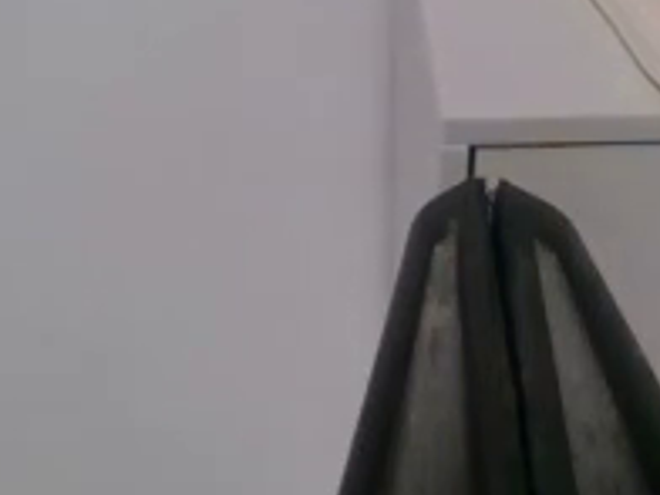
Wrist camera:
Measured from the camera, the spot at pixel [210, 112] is 58.2 centimetres away.
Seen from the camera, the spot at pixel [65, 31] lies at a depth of 55.6 centimetres.
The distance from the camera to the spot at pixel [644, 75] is 32.0 centimetres.
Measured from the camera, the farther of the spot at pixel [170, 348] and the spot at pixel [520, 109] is the spot at pixel [170, 348].
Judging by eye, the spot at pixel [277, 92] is 57.6 centimetres from the camera.
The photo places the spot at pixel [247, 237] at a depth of 62.6 centimetres.
